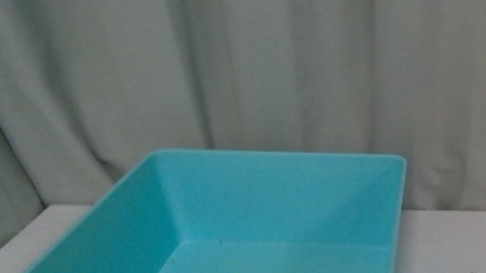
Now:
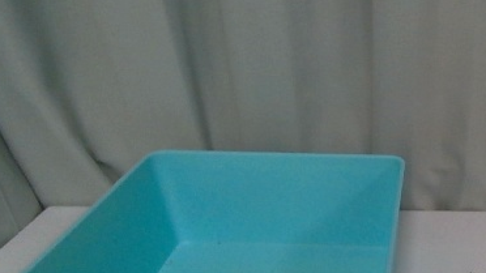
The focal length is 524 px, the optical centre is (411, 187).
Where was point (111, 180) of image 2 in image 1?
[113, 179]
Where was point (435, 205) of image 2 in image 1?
[437, 205]
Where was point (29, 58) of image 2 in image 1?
[31, 56]
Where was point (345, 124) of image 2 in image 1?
[347, 124]
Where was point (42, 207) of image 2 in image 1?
[44, 205]
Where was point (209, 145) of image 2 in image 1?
[211, 144]
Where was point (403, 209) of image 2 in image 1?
[404, 208]
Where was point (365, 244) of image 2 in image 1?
[366, 244]
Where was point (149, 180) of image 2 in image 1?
[151, 179]
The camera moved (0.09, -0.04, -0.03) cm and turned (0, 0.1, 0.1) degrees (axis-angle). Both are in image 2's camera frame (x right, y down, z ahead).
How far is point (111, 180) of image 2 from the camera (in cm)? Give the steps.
Match in image 1: (113, 179)
Lens distortion: small
With the camera's turn undone = (113, 179) rotated by (0, -0.1, -0.1) degrees = (112, 180)
Disparity in x = 112 - 111 = 1 px, too small to triangulate
Depth: about 56.7 cm
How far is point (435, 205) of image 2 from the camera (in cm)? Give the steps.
Match in image 1: (437, 205)
Lens distortion: small
With the camera's turn undone = (437, 205) rotated by (0, -0.1, -0.1) degrees = (436, 205)
Disparity in x = 436 - 435 = 1 px, too small to triangulate
Depth: about 58.4 cm
